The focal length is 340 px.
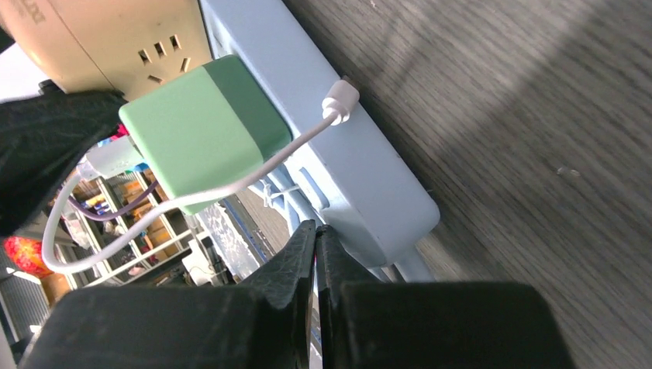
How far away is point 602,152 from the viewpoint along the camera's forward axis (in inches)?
2.86

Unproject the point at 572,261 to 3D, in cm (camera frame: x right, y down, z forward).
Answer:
(6.7, 2.1, 9.0)

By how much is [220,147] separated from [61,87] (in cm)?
6.8

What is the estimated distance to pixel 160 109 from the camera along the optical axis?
10.5cm

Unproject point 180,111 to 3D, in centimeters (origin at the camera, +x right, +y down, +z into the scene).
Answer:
(-4.6, -2.3, 10.5)

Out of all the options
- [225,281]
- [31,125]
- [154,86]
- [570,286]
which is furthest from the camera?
[225,281]

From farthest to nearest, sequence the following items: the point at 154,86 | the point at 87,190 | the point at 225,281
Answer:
the point at 87,190 → the point at 225,281 → the point at 154,86

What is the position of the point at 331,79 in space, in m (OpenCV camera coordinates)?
(0.002, -0.037, 0.118)

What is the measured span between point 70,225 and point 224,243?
3.721m

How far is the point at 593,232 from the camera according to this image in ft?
0.270

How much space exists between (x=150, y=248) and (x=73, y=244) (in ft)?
2.474

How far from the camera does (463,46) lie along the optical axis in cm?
8.6

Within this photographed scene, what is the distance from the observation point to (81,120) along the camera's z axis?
0.125 meters

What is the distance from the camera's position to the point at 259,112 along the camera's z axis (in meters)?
0.110

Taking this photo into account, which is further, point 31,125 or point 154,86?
point 154,86

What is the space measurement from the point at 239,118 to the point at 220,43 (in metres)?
0.039

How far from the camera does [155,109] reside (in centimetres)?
10.5

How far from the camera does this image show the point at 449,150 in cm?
10.7

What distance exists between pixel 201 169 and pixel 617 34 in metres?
0.103

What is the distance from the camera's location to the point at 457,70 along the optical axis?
0.298 ft

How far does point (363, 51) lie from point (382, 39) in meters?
0.011

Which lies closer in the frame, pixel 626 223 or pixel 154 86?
pixel 626 223
